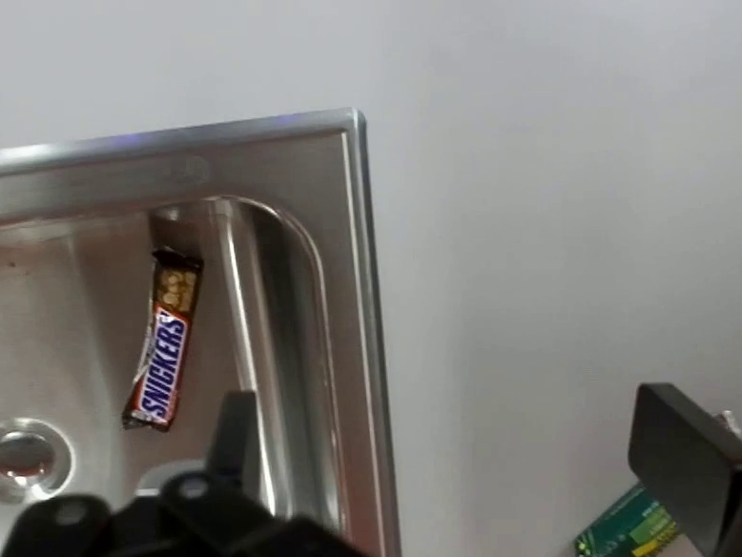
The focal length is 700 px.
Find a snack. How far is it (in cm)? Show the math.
Location: (149, 411)
Endpoints: (146, 426), (179, 253)
Size in the image = sqrt((179 - 146)**2 + (426 - 253)**2) = 176 px
Real size ~ 12.7 cm
Depth = focal length * real size / size in the image = 700 * 12.7 / 176 = 50.5 cm
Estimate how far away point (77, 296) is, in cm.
46.4
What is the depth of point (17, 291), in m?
0.456
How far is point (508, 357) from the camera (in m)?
0.414
